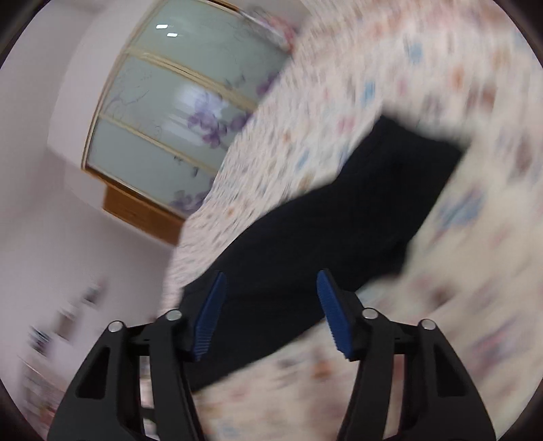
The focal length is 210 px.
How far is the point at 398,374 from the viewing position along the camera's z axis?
0.101 meters

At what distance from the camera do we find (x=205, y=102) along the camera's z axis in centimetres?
183.8

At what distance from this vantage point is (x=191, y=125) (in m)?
1.954

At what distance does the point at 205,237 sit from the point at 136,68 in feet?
7.060

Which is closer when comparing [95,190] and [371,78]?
[371,78]

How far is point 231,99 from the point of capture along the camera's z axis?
185.6 centimetres

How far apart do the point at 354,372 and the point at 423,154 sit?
20.6 centimetres

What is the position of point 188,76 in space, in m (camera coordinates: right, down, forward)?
(-0.844, -1.469, 1.643)

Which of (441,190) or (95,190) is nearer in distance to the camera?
(441,190)

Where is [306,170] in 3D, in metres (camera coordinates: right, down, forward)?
(0.065, -0.092, 0.368)

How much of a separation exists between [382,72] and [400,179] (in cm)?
22.3

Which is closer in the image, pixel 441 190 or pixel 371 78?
pixel 441 190

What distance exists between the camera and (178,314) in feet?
0.244

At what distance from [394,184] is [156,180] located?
2.606m

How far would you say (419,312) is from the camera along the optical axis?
108mm

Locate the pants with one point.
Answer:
[339,217]

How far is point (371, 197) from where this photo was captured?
7.76 inches

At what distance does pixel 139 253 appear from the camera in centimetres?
296.4
